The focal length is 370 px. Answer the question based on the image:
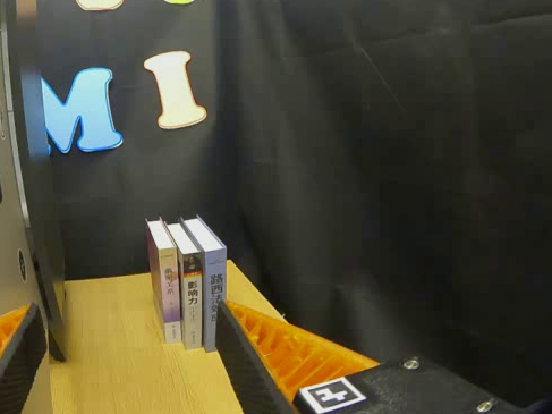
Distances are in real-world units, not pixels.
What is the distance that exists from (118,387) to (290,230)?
0.251m

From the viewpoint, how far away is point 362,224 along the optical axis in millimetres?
331

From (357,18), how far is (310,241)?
0.240 m

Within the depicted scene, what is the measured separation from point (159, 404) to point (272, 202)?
0.268 m

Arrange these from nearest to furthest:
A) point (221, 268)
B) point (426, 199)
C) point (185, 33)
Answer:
point (221, 268) < point (426, 199) < point (185, 33)

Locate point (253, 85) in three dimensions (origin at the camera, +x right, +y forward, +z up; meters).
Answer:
(-0.020, 0.389, 0.151)

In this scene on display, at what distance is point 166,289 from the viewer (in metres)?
0.205

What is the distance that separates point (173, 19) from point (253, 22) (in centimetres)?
9.7

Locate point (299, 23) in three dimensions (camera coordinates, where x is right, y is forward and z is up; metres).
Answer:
(0.039, 0.328, 0.202)

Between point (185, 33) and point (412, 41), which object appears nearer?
point (412, 41)

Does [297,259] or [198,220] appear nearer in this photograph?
[198,220]

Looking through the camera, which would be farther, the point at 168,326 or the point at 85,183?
the point at 85,183

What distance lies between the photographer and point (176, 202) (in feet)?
1.305

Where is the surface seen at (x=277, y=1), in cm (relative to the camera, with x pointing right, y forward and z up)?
(2.1, 34.6, 24.8)

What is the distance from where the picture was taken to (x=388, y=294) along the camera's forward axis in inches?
12.60

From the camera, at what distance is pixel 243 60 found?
0.390 m

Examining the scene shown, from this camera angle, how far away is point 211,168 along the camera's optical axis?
41.0cm

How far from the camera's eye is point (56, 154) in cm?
32.9

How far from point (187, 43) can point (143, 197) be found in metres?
0.212

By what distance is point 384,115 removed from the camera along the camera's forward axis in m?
0.280

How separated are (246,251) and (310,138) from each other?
174mm

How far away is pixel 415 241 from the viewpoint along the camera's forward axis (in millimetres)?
288

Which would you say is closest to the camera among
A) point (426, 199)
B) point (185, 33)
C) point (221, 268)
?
point (221, 268)
